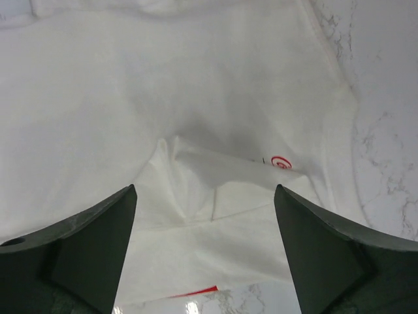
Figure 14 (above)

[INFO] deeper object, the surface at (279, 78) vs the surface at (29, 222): surface at (29, 222)
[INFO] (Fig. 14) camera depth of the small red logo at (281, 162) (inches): 10.5
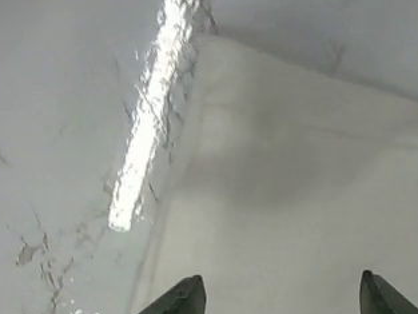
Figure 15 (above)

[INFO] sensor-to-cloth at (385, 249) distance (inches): 7.5
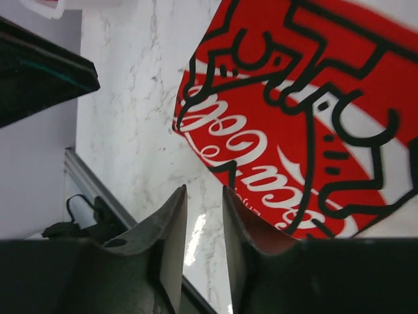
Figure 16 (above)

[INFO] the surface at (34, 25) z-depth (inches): 21.2
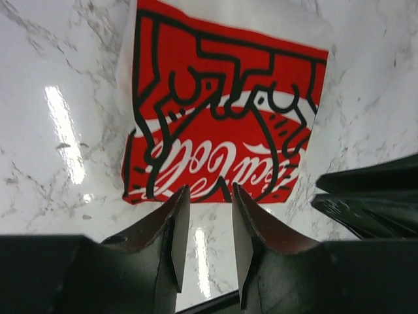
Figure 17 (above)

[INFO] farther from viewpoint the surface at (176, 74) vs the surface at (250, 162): surface at (250, 162)
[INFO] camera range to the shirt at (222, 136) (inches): 11.4
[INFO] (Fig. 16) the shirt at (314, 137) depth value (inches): 8.3
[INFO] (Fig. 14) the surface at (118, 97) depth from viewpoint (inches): 11.1
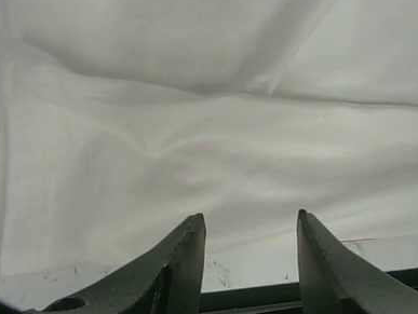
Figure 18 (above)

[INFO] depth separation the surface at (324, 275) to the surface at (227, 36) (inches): 6.8
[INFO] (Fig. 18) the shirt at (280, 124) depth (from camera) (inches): 11.2
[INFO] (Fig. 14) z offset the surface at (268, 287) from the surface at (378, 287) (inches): 9.3
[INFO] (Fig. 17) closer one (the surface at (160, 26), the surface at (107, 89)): surface at (160, 26)
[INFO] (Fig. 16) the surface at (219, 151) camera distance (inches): 10.6
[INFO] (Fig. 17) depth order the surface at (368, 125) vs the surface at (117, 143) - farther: surface at (368, 125)
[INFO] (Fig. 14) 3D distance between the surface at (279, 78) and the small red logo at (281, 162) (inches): 3.4
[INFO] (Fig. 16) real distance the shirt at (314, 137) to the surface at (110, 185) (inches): 18.5
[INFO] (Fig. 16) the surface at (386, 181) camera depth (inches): 7.1
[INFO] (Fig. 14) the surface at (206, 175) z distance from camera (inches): 11.1
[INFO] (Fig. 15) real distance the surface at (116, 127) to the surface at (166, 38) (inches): 1.4
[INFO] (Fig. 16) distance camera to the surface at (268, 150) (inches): 9.5
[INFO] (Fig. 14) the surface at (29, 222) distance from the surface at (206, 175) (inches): 9.5
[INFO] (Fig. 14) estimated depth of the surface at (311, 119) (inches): 10.1
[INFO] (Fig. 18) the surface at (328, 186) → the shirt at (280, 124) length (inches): 2.5
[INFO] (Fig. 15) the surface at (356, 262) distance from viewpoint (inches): 7.7
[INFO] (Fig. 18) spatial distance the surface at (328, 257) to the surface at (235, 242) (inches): 8.2
